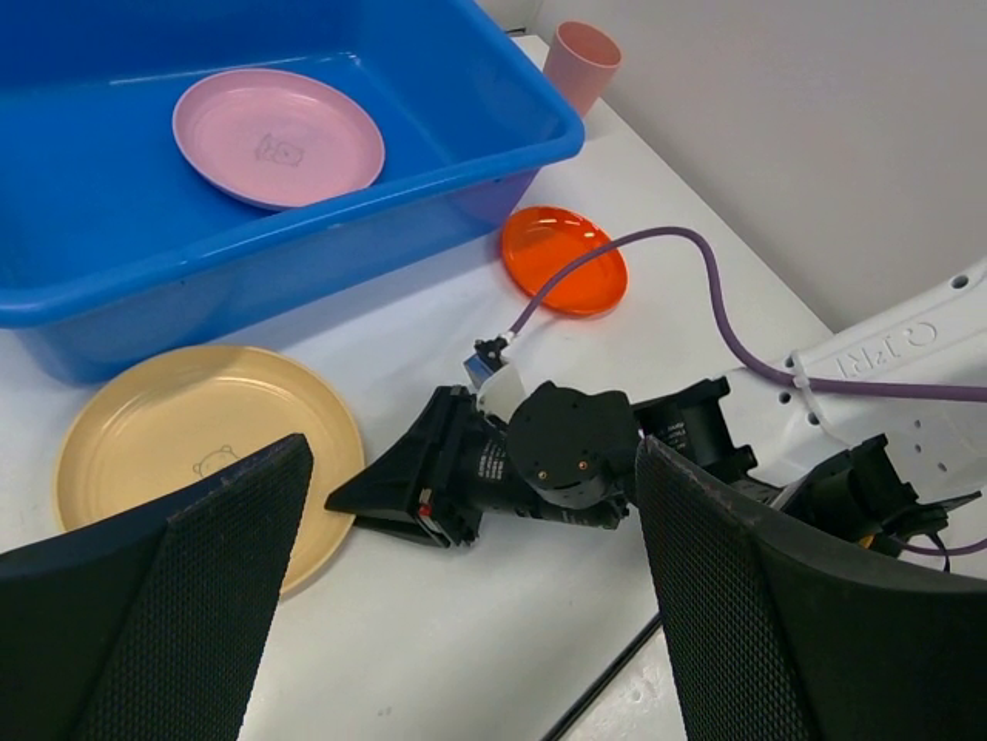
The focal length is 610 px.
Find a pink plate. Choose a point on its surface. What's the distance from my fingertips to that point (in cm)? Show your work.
Where the fingertips would meet: pixel (468, 444), depth ≈ 14.9 cm
Pink plate: pixel (278, 138), depth ≈ 60.2 cm
Ahead = object depth − fingertip depth = 60.2 − 14.9 = 45.3 cm
Right of the fingertips ≈ -20.9 cm
Down from the fingertips ≈ -25.5 cm
Straight-line distance = √(ahead² + right² + down²) = √(45.3² + (-20.9)² + (-25.5)²) = 56.0 cm
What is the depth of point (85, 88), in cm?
57.0
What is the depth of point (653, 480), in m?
0.133
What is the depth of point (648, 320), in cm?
68.4
